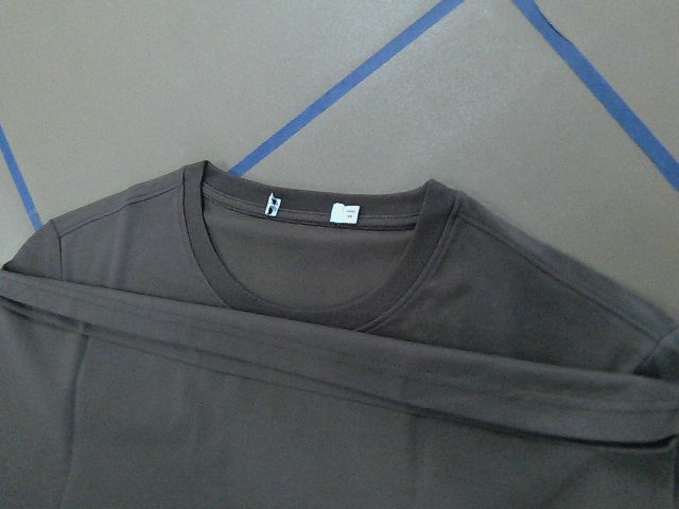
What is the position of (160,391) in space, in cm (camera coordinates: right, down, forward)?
(-12.9, 10.0, 35.2)

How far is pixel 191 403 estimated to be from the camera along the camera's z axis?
343 millimetres

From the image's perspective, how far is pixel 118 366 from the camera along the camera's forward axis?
368 millimetres

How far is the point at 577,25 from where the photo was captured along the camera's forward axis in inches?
11.49

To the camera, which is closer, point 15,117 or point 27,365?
point 27,365

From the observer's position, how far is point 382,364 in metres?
0.300

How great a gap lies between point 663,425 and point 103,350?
369 millimetres

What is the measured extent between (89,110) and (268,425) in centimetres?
29.8

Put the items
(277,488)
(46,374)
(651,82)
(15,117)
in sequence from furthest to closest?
(15,117) > (46,374) > (277,488) > (651,82)

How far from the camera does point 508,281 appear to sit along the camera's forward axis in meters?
0.286

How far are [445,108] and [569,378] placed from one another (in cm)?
17.6

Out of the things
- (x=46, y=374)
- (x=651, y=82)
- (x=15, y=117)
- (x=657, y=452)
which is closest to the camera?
(x=657, y=452)

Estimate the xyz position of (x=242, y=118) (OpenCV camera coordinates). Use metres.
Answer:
(-0.072, -0.099, 0.361)

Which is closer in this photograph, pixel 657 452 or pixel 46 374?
pixel 657 452

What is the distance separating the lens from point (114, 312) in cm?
36.9

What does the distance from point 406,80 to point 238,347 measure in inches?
8.32

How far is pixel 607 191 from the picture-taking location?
27.6 centimetres

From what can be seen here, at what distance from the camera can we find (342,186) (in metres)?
0.328

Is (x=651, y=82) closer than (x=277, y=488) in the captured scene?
Yes

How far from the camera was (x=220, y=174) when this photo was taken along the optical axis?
1.175 feet

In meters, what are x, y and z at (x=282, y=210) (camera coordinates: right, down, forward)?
(-0.040, -0.029, 0.337)

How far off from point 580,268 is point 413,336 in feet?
0.337

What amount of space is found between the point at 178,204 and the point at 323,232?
0.388 ft
